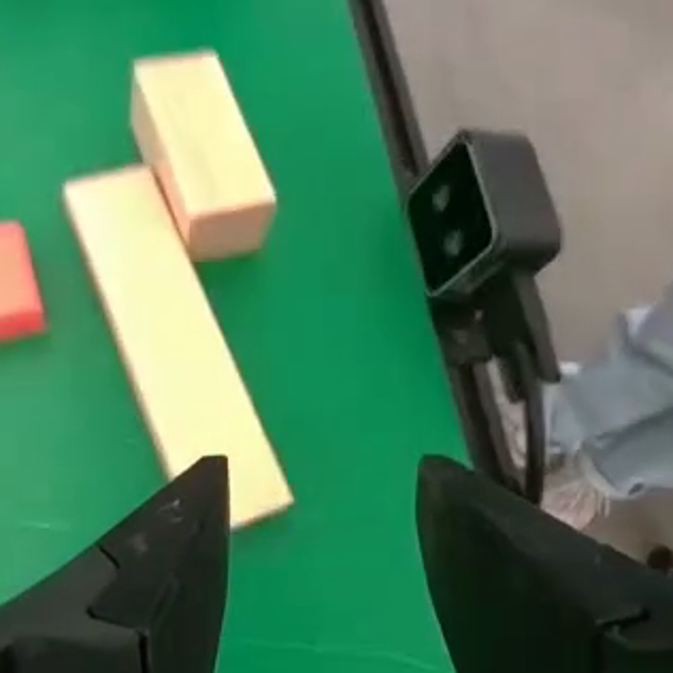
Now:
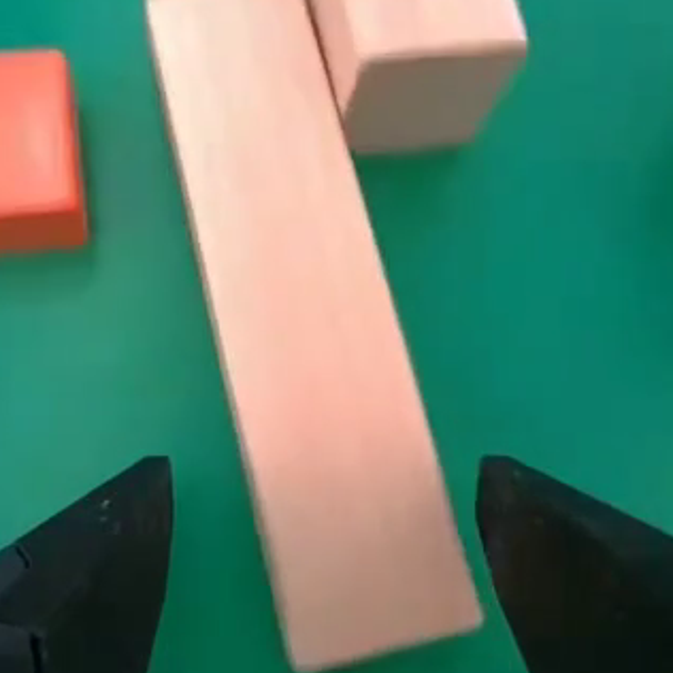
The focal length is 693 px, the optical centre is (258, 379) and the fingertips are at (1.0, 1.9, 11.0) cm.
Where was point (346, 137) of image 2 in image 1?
[188, 254]
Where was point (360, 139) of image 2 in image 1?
[197, 255]
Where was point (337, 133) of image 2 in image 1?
[183, 252]
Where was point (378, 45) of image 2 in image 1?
[198, 209]
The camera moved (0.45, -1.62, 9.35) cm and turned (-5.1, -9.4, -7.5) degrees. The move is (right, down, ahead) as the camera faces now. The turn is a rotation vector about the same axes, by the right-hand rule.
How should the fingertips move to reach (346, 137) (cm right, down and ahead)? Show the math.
In image 1: (188, 254)
Lens distortion: small
Without the rotation = (188, 254) rotated by (5.1, 9.4, 7.5) degrees = (323, 189)
Shift in y = 189 - 137 = 52 px
Pixels from centre = 189 - 379 = -190 px
Depth = (focal length * move down - pixels from centre * move ahead) / shift = (693 * (-1.62) - (-190) * 9.35) / 52 = (-1122.66 - (-1776.5)) / 52 = 653.84 / 52 = 12.6 cm
Right of the camera = (x - centre x) * depth / focal length = (346 - 258) * 12.6 / 693 = 1.6 cm
Down from the camera = (y - centre y) * depth / focal length = (137 - 379) * 12.6 / 693 = -4.4 cm
Offset = (right, down, depth) - fingertips = (1.6, -4.4, 12.6) - (1.0, 1.9, 11.0) = (0.6, -6.3, 1.6) cm
If I closed now, would that point be between the fingertips? no
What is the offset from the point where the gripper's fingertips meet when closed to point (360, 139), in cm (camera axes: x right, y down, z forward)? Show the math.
In image 1: (197, 255)
Lens distortion: small
Without the rotation = (197, 255) rotated by (5.1, 9.4, 7.5) degrees = (332, 190)
Shift in y = 190 - 139 = 51 px
Pixels from centre = 190 - 379 = -189 px
Depth = (focal length * move down - pixels from centre * move ahead) / shift = (693 * (-1.62) - (-189) * 9.35) / 51 = (-1122.66 - (-1767.15)) / 51 = 644.49 / 51 = 12.6 cm
Right of the camera = (x - centre x) * depth / focal length = (360 - 258) * 12.6 / 693 = 1.9 cm
Down from the camera = (y - centre y) * depth / focal length = (139 - 379) * 12.6 / 693 = -4.4 cm
Offset = (right, down, depth) - fingertips = (1.9, -4.4, 12.6) - (1.0, 1.9, 11.0) = (0.9, -6.3, 1.6) cm
If I closed now, would that point be between the fingertips? no
